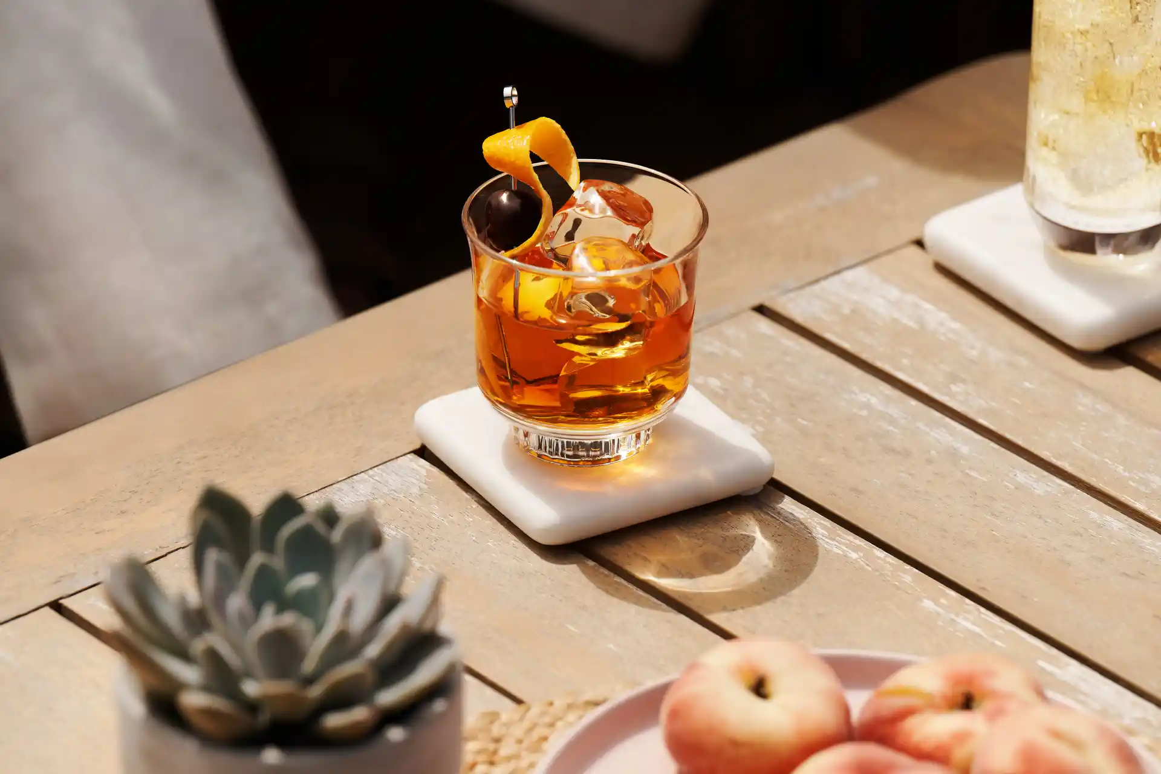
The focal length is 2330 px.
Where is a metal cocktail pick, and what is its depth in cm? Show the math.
Location: (512, 104)
Endpoints: (512, 86), (512, 387)
Apparent span = 387 - 86 = 301 px
Real span ≈ 11.1 cm
Depth = focal length × real span / apparent span = 2330 × 11.1 / 301 = 85.9 cm
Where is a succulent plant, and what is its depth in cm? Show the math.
Location: (283, 627)
Endpoints: (120, 616), (454, 644)
Apparent span = √((454 - 120)² + (644 - 616)²) = 335 px
Real span ≈ 9.3 cm
Depth = focal length × real span / apparent span = 2330 × 9.3 / 335 = 64.7 cm
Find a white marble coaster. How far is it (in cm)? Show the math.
Location: (597, 491)
Endpoints: (426, 445), (771, 473)
Apparent span = √((771 - 426)² + (473 - 445)²) = 346 px
Real span ≈ 13.0 cm
Depth = focal length × real span / apparent span = 2330 × 13.0 / 346 = 87.5 cm
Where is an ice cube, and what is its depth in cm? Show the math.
Location: (600, 217)
Endpoints: (548, 227), (652, 208)
Apparent span = √((652 - 548)² + (227 - 208)²) = 106 px
Real span ≈ 4.0 cm
Depth = focal length × real span / apparent span = 2330 × 4.0 / 106 = 87.9 cm
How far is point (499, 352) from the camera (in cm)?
86.3
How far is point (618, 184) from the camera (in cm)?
89.5
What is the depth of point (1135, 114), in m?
0.952
